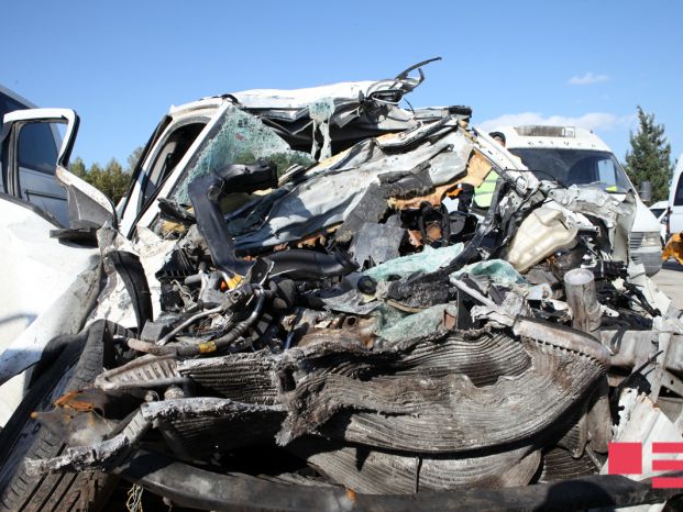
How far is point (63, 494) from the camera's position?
2.18 m

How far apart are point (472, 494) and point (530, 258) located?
6.77ft

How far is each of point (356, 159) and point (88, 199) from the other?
6.44ft

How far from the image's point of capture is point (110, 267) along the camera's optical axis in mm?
3166

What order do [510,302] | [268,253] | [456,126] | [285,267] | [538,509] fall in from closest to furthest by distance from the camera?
[538,509] → [510,302] → [285,267] → [268,253] → [456,126]

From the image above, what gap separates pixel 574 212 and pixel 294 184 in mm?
2021

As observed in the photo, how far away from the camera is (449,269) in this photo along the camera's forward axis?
3.08 meters

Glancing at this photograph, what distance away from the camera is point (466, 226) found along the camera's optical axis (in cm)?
419

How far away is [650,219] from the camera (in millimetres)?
8456

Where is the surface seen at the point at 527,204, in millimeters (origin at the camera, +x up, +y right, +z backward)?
(347, 1261, -3914)

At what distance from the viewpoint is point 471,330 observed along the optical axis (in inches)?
82.4

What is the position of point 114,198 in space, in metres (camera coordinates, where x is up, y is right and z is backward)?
(1.59, -6.22, -16.17)

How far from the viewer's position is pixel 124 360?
8.17 feet

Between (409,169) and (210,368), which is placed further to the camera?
(409,169)

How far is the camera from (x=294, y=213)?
4038 millimetres

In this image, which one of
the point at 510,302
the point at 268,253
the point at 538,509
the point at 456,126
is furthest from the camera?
the point at 456,126

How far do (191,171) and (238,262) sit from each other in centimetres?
112

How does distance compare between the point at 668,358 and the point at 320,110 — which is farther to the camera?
the point at 320,110

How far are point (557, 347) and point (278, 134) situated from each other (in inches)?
124

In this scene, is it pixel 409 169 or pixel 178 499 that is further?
pixel 409 169

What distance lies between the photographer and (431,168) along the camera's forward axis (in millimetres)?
4447

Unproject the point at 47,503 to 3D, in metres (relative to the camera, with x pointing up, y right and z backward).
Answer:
(-0.91, -1.07, -2.16)

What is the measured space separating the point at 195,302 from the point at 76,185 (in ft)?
4.38
